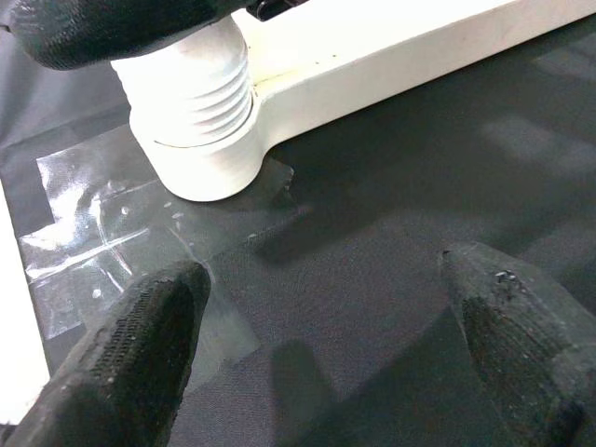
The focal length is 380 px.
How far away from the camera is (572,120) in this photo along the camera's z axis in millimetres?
222

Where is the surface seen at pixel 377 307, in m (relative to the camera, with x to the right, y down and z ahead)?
(0.032, 0.035, 0.163)

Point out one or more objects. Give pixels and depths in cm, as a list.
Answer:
- corner socket (195, 120): 15.8 cm

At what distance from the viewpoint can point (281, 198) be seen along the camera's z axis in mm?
195

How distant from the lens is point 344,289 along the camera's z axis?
168mm

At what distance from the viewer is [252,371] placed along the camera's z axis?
0.15 meters

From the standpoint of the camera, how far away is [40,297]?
0.17 m

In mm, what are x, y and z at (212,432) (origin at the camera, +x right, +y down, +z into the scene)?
(-32, 74, 137)

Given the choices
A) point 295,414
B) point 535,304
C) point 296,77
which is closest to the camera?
point 535,304

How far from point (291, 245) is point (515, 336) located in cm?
12.0

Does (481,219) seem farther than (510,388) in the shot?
Yes

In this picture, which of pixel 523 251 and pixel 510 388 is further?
pixel 523 251

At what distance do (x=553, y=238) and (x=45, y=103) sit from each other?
0.30 m

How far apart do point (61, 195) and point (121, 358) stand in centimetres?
17.2

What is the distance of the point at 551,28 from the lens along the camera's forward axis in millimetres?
262

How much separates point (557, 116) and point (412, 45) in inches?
3.81

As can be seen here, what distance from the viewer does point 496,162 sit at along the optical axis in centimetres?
20.4

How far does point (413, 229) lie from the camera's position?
0.18m
